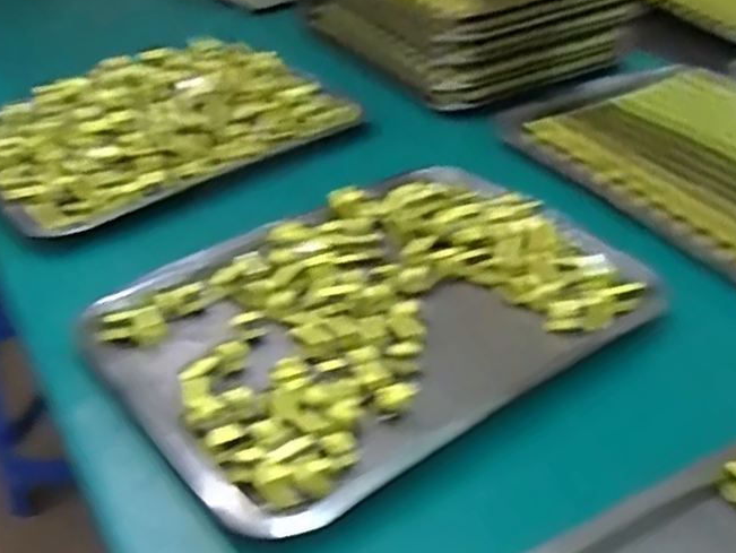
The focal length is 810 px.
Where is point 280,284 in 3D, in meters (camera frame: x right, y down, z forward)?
(-0.069, 0.007, 0.638)

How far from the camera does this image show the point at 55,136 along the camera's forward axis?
0.781m

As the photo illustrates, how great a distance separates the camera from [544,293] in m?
0.630

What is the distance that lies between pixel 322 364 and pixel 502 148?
1.292ft

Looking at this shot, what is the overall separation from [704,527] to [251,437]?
10.92 inches

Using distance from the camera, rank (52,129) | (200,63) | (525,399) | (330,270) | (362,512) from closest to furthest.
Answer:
1. (362,512)
2. (525,399)
3. (330,270)
4. (52,129)
5. (200,63)

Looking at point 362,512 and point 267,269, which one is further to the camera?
point 267,269

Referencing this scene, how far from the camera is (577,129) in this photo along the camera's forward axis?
2.691ft

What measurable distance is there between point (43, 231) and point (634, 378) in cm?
52.2

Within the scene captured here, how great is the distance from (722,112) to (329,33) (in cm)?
53.5

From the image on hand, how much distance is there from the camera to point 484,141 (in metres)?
0.874

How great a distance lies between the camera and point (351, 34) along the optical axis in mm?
1088

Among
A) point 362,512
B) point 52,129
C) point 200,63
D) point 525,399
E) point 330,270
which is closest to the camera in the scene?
point 362,512

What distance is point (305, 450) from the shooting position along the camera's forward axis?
1.587 ft

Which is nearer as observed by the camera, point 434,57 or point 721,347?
point 721,347

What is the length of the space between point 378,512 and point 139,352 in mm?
236

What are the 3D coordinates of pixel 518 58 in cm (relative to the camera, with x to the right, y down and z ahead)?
(16.9, -24.3, 93.0)

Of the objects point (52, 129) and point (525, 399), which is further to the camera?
point (52, 129)

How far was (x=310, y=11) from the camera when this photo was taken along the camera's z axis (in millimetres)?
1156

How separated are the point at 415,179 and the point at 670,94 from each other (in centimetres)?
31.1

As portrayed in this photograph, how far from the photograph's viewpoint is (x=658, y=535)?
0.459 m

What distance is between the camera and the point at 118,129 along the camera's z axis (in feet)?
2.557

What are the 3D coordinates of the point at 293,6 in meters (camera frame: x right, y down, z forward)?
(-0.109, -0.387, 1.195)
